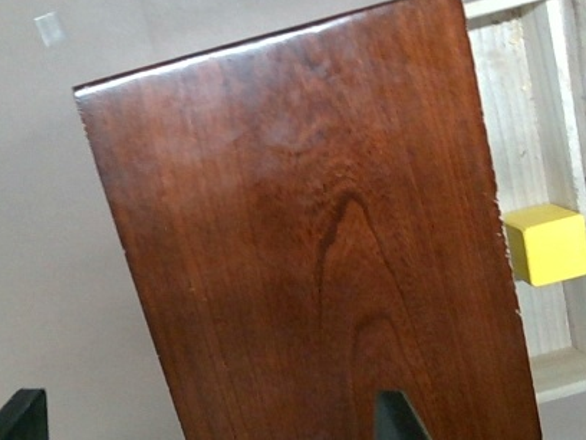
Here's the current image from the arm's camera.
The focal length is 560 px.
Prompt: Sideways and up-down adjustment to point the claw at the block?
A. right by 9.4 inches, up by 0.0 inches
B. left by 9.4 inches, up by 0.0 inches
Response: A

Prompt: Would the gripper still be short of the block after advancing 7 inches in the direction it points?
A. Yes
B. No
Response: A

Prompt: Is the TCP nearer the box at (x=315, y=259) or the drawer tray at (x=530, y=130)?
A. the box
B. the drawer tray
Response: A

